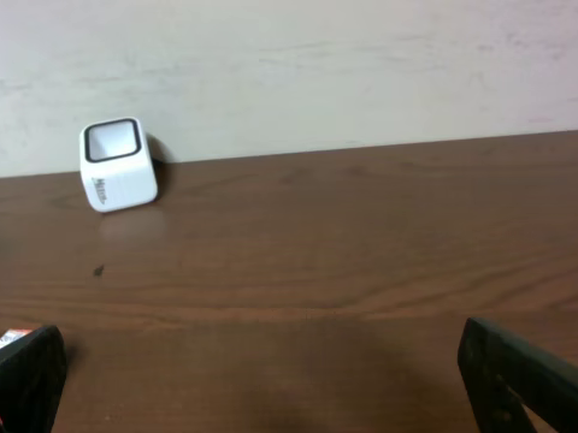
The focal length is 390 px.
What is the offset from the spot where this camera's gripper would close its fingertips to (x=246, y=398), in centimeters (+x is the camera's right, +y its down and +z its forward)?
(-2.0, 8.7, 16.4)

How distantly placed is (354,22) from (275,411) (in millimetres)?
471

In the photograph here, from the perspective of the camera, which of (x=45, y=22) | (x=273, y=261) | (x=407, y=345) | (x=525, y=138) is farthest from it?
(x=525, y=138)

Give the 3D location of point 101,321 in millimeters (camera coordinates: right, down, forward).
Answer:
(-162, 91, 325)

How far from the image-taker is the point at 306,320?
315mm

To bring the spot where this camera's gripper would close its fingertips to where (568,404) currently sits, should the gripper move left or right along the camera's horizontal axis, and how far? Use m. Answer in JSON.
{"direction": "right", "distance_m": 0.054}

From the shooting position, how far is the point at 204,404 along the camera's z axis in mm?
256

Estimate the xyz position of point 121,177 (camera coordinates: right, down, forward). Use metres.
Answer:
(-0.207, -0.048, 0.464)

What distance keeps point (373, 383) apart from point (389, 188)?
0.907ft

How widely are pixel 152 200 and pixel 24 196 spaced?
0.717ft

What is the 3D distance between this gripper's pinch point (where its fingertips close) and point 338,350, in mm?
209

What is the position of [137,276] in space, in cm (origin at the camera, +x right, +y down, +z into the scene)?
(-15.0, 5.9, 37.5)

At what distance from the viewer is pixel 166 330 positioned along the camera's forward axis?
314 millimetres

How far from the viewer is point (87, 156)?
470 mm

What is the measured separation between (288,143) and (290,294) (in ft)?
1.031

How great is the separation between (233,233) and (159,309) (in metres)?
0.123

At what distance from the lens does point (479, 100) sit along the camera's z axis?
1.891 ft

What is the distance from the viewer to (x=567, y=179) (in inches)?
18.88

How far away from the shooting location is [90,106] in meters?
0.557

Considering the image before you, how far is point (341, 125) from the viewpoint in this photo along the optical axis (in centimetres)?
58.8

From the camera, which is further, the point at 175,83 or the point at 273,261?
the point at 175,83

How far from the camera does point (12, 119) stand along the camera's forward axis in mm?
564

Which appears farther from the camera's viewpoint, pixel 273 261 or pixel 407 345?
pixel 273 261

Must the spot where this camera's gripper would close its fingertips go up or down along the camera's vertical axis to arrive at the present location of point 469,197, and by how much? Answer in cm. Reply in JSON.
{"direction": "up", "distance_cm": 5.6}

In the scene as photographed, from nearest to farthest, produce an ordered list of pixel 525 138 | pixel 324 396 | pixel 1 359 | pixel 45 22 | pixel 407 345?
pixel 1 359 → pixel 324 396 → pixel 407 345 → pixel 45 22 → pixel 525 138

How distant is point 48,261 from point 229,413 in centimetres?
28.1

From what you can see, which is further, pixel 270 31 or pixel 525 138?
pixel 525 138
